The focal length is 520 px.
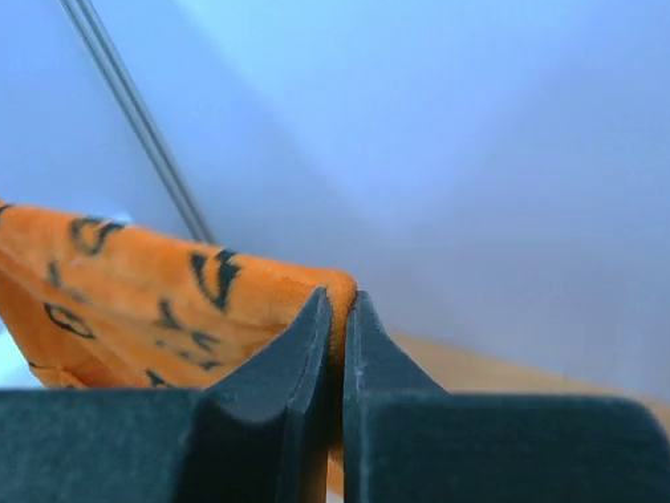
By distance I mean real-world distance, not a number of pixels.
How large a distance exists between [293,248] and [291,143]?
0.720ft

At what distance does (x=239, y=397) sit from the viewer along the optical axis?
7.5cm

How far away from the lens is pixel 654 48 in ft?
1.235

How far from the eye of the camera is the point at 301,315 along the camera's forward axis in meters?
0.122

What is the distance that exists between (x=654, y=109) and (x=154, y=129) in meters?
0.781

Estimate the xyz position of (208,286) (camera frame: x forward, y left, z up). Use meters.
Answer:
(0.175, 0.042, -0.011)

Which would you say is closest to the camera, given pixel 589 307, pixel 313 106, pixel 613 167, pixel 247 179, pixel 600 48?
pixel 600 48

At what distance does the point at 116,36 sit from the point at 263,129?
30.8cm

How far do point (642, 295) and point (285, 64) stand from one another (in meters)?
0.483

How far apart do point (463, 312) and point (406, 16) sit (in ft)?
1.298

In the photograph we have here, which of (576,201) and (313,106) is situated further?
(313,106)

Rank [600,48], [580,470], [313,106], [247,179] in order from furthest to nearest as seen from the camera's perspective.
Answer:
1. [247,179]
2. [313,106]
3. [600,48]
4. [580,470]

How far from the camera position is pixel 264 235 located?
2.987 feet

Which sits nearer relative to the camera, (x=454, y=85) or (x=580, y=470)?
(x=580, y=470)

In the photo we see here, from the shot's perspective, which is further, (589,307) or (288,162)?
(288,162)

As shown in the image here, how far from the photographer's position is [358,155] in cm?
65.0

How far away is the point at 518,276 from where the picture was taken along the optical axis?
23.84 inches

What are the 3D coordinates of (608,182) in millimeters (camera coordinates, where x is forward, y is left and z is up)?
(465, -256, 64)

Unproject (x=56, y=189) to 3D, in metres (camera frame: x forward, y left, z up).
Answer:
(0.844, 0.445, 0.100)

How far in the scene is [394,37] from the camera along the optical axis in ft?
1.694

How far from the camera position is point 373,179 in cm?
66.0

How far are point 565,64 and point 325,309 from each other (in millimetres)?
400

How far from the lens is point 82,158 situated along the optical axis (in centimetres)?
86.6
